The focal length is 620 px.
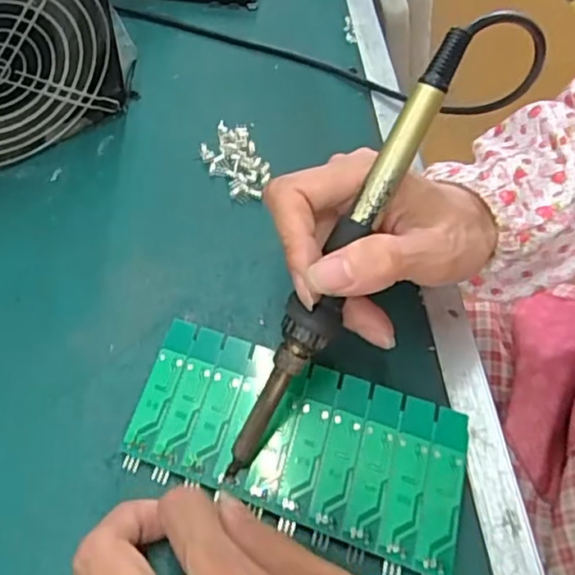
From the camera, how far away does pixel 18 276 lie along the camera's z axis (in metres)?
0.336

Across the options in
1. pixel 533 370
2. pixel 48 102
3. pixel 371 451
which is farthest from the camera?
pixel 533 370

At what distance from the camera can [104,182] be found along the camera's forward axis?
37.2cm

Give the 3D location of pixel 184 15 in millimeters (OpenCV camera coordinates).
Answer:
(-81, -216, 459)

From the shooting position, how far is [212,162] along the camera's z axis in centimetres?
37.8

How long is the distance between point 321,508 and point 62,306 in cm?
15.7

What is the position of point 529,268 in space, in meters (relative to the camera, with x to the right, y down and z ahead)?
(0.121, -0.014, 0.341)

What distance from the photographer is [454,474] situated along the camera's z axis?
289 mm

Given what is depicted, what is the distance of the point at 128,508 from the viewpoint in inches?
10.32

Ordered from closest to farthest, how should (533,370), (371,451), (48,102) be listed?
(371,451), (48,102), (533,370)

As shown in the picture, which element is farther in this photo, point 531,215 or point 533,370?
point 533,370

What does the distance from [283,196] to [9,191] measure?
20.2 cm

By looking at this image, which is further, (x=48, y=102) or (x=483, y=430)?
(x=48, y=102)

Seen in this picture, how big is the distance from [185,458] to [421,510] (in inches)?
3.83

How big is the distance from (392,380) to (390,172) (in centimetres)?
11.7

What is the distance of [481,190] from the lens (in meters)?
0.308

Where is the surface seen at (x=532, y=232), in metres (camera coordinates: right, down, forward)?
(0.113, -0.029, 0.308)

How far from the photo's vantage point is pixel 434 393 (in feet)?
1.064

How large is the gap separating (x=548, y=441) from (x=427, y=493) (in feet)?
0.630

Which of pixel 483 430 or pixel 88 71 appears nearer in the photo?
pixel 483 430

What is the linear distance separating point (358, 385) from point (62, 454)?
0.445 feet

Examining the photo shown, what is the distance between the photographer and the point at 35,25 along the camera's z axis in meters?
0.307

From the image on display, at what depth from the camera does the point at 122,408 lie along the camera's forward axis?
0.304 meters
